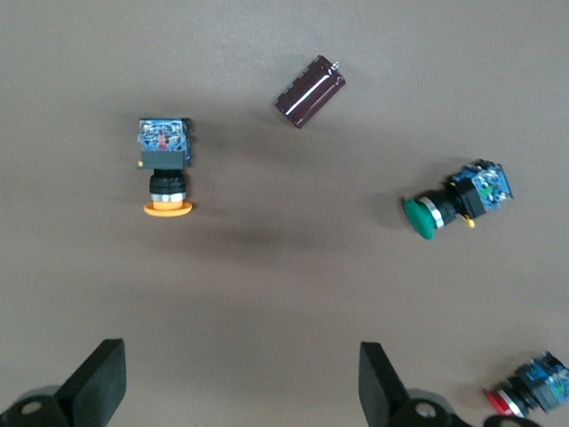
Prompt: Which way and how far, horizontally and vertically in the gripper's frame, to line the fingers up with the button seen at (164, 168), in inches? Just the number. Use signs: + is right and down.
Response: -2.8, -2.8

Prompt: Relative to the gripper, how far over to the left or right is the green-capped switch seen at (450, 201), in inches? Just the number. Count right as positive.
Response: +6.3

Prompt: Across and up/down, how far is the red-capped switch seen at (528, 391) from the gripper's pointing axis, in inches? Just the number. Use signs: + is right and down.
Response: +10.5, +5.9

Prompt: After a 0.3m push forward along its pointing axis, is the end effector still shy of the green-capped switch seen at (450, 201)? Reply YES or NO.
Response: NO

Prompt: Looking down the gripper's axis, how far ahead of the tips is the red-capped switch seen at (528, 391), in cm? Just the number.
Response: 20.8

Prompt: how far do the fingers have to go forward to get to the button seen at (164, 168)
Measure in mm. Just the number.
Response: 157

